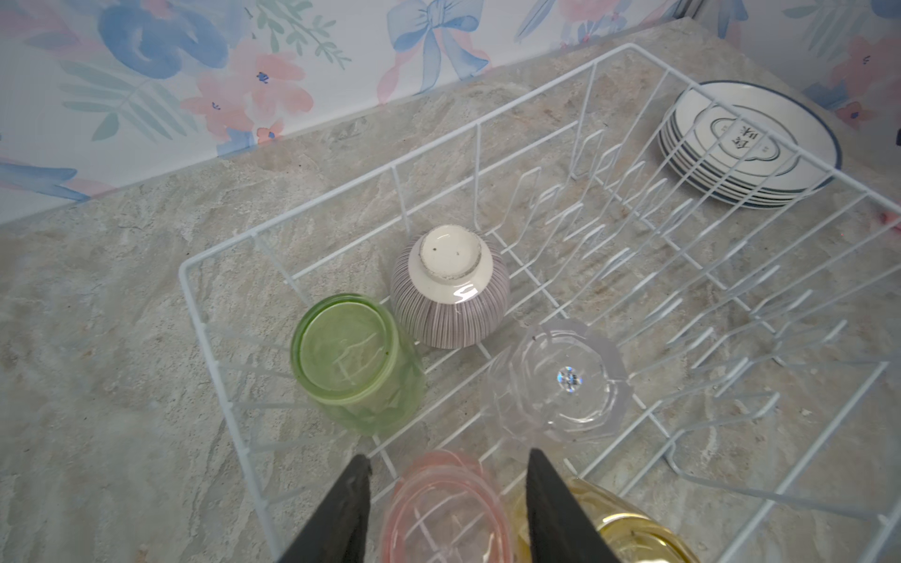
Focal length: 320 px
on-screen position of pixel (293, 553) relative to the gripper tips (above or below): Below
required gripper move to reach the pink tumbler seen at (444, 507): Right: 0.1 inches; down: 2.8 inches; forward: 1.3 inches
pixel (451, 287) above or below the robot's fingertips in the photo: Above
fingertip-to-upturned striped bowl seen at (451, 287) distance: 6.2 inches
